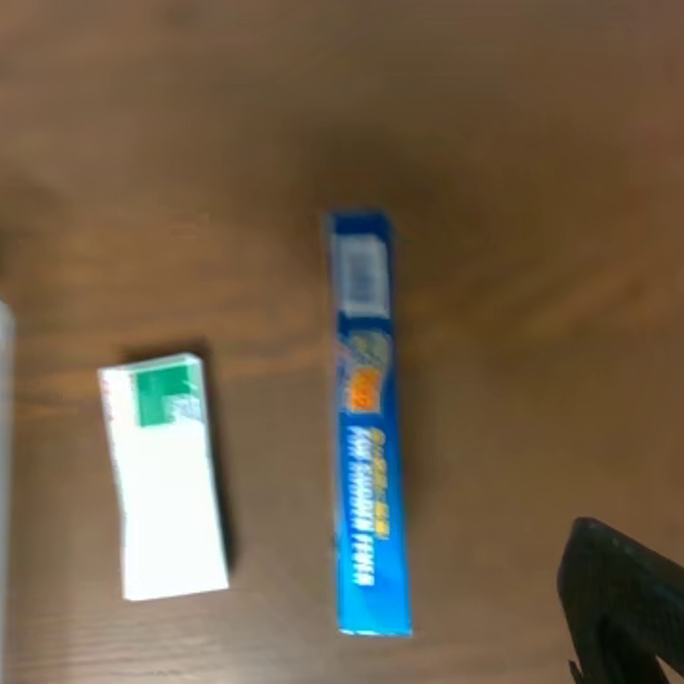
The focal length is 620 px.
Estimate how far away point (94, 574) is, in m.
0.337
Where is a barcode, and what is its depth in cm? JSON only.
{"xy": [360, 247], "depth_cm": 26.2}
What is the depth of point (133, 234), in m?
0.383
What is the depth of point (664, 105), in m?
0.373
